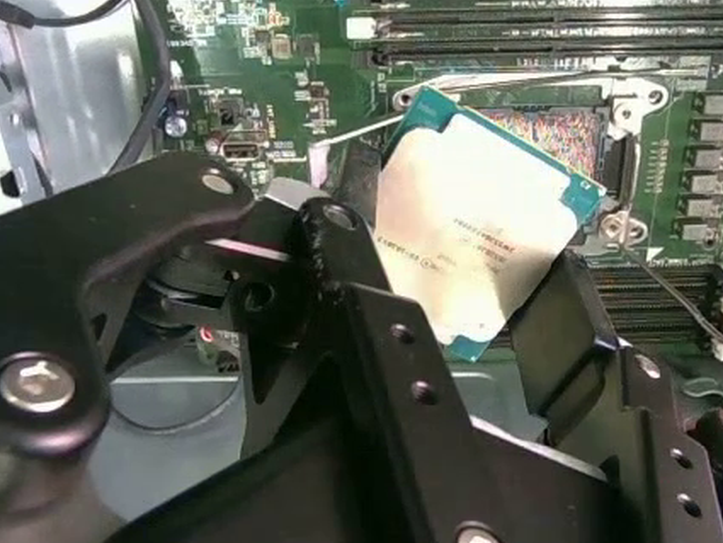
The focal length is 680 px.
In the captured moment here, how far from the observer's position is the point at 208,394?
301 mm

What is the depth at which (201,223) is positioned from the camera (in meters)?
0.10

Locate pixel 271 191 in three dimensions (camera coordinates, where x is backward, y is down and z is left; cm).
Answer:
(-12.4, -1.5, 1.6)

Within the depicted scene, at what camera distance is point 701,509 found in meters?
0.08

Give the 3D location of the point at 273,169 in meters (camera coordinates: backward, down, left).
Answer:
(-0.271, -0.041, 0.035)

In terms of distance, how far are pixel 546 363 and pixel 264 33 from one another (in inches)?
6.67

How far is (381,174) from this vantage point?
5.39 inches

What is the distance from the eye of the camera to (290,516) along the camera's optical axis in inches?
2.63

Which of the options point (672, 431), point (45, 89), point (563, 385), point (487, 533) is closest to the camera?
point (487, 533)

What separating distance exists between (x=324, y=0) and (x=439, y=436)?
204 millimetres

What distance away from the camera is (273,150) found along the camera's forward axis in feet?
0.88

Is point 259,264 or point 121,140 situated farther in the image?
point 121,140

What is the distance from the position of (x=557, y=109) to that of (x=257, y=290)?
17.8cm

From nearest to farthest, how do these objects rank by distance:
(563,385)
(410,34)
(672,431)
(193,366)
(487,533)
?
(487,533)
(672,431)
(563,385)
(410,34)
(193,366)

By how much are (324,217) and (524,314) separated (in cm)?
6.0

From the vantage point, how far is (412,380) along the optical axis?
7.9 cm

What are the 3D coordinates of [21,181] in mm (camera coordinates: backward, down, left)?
(-193, -25, 94)

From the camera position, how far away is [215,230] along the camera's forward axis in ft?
0.33

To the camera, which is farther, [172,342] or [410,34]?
[410,34]

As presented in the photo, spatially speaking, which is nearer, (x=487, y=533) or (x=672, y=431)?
(x=487, y=533)

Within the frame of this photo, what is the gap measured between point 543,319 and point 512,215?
0.02 m

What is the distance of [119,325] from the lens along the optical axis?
94 millimetres

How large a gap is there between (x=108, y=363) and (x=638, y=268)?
24.1 centimetres
